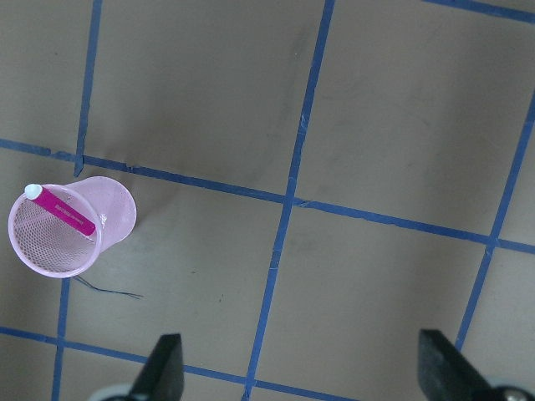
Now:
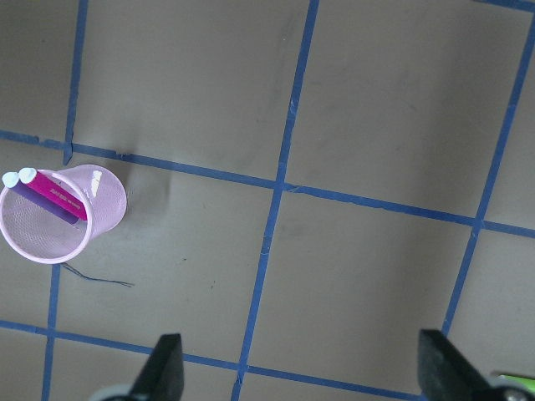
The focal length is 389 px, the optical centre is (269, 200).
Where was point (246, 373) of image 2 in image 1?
[253, 387]
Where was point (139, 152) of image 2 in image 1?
[149, 165]
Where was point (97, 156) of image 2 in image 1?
[108, 169]
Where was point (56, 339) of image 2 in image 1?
[65, 349]
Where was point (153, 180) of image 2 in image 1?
[163, 193]
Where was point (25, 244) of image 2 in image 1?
[36, 257]
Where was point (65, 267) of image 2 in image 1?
[75, 278]
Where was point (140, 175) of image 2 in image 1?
[150, 188]
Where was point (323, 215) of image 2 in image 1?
[333, 230]
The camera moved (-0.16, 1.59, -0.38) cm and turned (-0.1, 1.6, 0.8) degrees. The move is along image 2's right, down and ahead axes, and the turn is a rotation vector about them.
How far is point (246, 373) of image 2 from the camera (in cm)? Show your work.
In image 1: (253, 387)
Lens distortion: small
Without the rotation = (253, 387) rotated by (0.1, -1.6, -0.8) degrees = (245, 387)
Shift in y = 387 − 373 = 14 px
Pixels from centre = 387 − 200 = 187 px
Depth = (focal length × move down − pixels from centre × move ahead) ÷ shift = (389 × 1.59 − 187 × (-0.38)) ÷ 14 = (618.51 − (-71.06)) ÷ 14 = 689.57 ÷ 14 = 49.3 cm
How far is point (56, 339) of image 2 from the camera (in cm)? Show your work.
In image 1: (65, 349)
Lens distortion: small
Without the rotation = (65, 349) rotated by (0.1, -1.6, -0.8) degrees = (53, 353)
Shift in y = 353 − 339 = 14 px
Pixels from centre = 353 − 200 = 153 px
Depth = (focal length × move down − pixels from centre × move ahead) ÷ shift = (389 × 1.59 − 153 × (-0.38)) ÷ 14 = (618.51 − (-58.14)) ÷ 14 = 676.65 ÷ 14 = 48.3 cm
